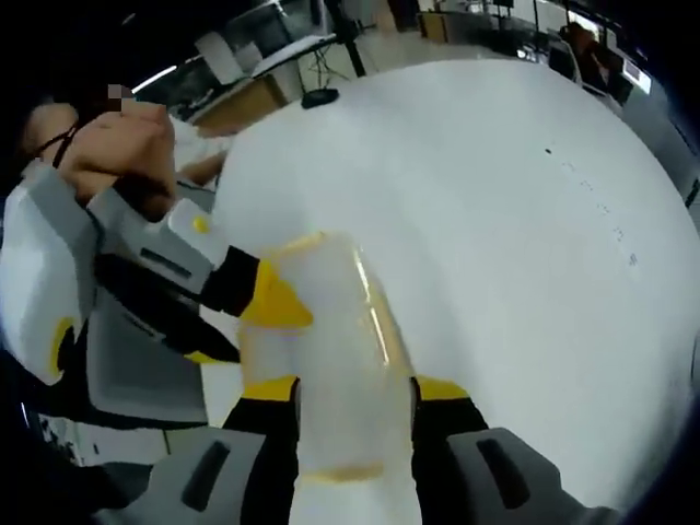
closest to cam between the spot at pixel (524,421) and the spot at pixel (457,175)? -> spot at pixel (524,421)
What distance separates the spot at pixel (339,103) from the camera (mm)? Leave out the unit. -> 432
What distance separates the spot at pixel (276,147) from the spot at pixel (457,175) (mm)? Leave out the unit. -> 359
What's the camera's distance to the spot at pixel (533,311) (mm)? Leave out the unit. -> 173
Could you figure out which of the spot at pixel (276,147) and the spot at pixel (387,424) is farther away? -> spot at pixel (276,147)
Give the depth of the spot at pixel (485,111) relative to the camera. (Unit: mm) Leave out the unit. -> 304
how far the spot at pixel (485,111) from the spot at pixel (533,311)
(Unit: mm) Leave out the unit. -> 367
